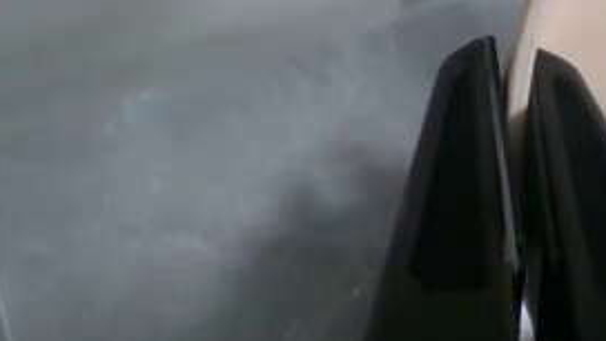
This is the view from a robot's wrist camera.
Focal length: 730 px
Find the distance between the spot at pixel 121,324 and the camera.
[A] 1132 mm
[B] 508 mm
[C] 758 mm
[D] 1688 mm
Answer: C
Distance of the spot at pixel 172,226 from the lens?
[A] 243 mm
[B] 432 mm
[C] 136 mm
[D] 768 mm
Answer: D
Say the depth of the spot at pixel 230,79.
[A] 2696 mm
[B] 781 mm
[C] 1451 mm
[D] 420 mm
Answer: B
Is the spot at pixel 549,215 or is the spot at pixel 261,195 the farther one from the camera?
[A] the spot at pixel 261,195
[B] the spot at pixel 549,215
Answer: A
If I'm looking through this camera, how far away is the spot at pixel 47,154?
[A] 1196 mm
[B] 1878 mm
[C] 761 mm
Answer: C
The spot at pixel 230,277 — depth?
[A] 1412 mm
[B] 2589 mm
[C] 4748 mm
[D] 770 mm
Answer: D
